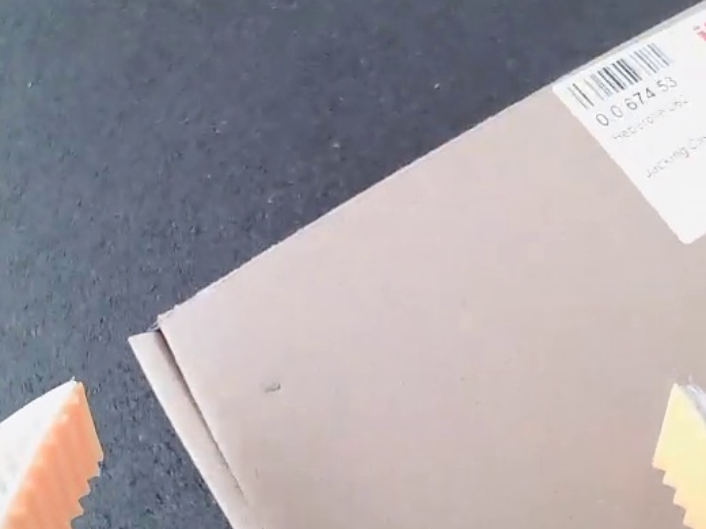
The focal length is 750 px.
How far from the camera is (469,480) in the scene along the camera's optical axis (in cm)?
12.9

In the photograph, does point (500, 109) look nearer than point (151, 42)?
Yes

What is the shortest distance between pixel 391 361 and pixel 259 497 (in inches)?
1.39

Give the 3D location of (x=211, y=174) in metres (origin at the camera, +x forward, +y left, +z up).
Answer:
(0.252, 0.049, 0.031)

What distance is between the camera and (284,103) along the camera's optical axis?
0.846 ft

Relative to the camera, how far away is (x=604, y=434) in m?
0.127

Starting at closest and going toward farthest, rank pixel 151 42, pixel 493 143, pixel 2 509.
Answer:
1. pixel 2 509
2. pixel 493 143
3. pixel 151 42

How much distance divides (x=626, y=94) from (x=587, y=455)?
74 mm

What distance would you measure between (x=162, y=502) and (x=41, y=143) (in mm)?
147

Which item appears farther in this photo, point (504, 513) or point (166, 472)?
point (166, 472)

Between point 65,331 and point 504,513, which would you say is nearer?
point 504,513

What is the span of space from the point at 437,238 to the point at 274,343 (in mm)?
37

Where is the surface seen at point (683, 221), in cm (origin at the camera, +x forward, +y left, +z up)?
(13.6, -6.5, 0.9)

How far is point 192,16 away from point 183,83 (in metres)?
0.033

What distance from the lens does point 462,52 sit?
0.256 metres

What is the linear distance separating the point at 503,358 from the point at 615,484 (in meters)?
0.032

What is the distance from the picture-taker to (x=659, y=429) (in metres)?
0.126

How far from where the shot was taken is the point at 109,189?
0.256 metres

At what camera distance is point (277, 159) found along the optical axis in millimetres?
251

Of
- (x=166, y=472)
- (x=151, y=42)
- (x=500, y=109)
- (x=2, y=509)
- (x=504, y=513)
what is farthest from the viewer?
(x=151, y=42)

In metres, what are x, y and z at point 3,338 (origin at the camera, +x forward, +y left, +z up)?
(0.243, 0.128, -0.026)

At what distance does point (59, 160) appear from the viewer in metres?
0.264

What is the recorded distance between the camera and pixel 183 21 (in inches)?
10.93
